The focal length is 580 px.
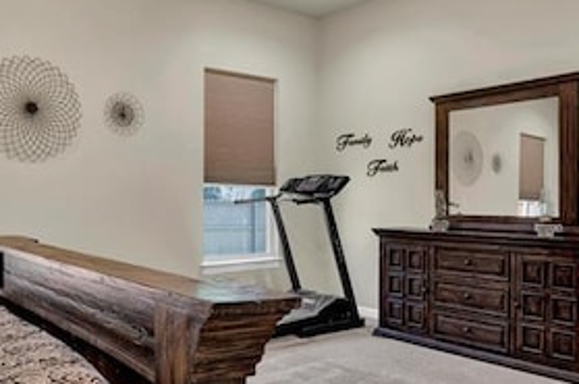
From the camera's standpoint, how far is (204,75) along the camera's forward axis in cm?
525

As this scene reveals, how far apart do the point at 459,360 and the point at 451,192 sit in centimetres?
142

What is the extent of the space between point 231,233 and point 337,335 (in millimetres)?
1378

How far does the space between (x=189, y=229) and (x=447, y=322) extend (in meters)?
2.25

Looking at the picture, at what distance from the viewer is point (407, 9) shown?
17.8 ft

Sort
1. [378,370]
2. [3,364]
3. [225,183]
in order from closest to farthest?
1. [3,364]
2. [378,370]
3. [225,183]

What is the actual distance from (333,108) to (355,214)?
44.3 inches

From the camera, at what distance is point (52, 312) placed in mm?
1944

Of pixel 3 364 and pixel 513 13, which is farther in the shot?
pixel 513 13

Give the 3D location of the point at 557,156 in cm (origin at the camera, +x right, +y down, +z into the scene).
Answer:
(194, -26, 442)

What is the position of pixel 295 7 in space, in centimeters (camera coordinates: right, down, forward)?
(4, -186, 584)

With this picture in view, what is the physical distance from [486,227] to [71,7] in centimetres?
371

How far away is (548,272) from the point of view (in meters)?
4.03

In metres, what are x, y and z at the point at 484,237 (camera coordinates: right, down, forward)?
(1.40, 0.33, 4.37)

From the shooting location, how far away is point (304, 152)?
6111 mm

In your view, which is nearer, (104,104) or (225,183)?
(104,104)

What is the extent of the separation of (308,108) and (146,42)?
1.95 metres

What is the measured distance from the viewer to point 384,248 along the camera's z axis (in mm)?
5106

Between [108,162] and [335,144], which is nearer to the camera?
[108,162]

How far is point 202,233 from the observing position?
5170 mm

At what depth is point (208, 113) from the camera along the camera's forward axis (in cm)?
529

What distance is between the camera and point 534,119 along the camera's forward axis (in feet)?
15.0

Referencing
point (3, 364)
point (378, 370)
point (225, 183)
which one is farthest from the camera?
point (225, 183)
